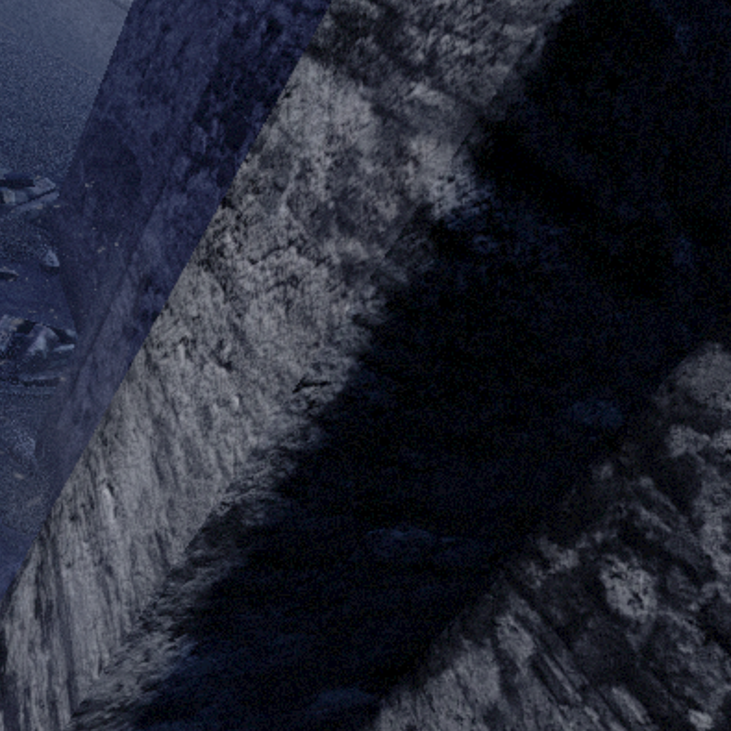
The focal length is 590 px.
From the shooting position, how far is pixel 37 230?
1064 centimetres

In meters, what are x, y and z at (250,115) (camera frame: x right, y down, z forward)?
(-0.68, -1.52, 4.08)

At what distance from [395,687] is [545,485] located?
95cm

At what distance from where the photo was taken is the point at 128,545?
1.32 meters

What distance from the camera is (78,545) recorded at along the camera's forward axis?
1.52 meters

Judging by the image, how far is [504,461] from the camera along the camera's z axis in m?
1.42

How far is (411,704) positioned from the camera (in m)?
1.86

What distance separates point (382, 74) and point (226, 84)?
149 inches

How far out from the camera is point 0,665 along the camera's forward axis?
1.69m

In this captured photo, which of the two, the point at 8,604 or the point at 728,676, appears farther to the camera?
the point at 8,604

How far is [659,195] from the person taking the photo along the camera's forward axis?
1.12 meters

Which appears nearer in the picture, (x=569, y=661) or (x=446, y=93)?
(x=446, y=93)

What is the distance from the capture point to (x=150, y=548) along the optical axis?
1.24 metres

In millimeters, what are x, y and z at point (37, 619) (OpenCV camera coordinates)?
(-838, 669, 1581)

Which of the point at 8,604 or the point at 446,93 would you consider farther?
the point at 8,604

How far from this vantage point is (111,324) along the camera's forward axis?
205 inches

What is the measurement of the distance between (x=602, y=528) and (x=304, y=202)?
1.13m

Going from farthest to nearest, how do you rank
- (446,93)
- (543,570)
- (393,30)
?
(543,570) > (393,30) > (446,93)

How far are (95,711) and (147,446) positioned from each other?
23.5 inches

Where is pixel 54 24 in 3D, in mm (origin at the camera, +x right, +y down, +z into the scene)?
(-11423, -12509, 26029)

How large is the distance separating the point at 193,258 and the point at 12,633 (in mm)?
1161

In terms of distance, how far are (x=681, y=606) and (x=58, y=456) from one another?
17.7 feet

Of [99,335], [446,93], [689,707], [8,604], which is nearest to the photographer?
[446,93]
